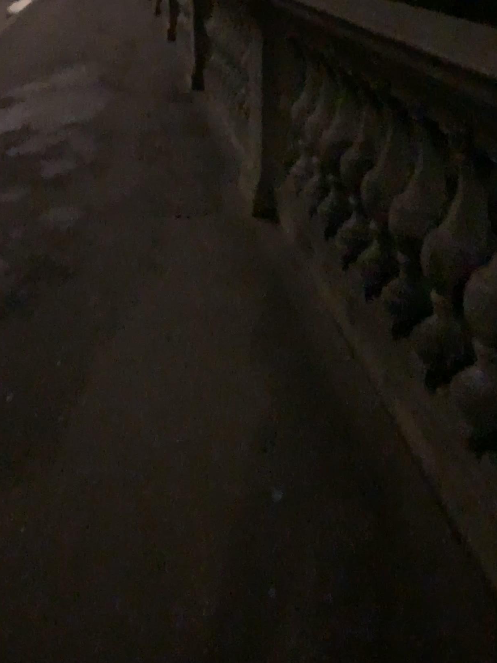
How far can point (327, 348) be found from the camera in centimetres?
235

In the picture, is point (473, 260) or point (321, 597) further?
point (473, 260)

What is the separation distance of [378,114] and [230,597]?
157 centimetres

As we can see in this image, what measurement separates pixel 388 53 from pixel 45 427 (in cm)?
144

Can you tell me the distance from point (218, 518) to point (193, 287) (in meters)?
1.29

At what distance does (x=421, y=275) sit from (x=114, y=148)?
10.7ft

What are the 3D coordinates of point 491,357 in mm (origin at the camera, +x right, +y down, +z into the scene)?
(572, 62, 1533)

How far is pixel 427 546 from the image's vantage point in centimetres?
159

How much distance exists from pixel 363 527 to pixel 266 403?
56cm

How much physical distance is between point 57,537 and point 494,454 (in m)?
1.07

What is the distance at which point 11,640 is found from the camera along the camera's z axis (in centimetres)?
139

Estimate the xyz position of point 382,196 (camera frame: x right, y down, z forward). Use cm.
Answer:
(45, -45, 219)

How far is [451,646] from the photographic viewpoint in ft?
4.46

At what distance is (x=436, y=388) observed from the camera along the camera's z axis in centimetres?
174

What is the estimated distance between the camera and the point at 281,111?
316 cm

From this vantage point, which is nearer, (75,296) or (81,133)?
(75,296)

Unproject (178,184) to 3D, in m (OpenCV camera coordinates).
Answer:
(-0.42, -0.89, 3.94)

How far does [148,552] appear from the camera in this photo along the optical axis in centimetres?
159

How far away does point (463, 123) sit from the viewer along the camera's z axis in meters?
1.51

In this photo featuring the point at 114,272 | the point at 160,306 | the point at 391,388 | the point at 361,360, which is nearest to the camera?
the point at 391,388

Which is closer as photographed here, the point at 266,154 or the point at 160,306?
the point at 160,306

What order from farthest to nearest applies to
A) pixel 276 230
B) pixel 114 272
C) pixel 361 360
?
pixel 276 230 → pixel 114 272 → pixel 361 360

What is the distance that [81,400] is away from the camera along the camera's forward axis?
2.11 m
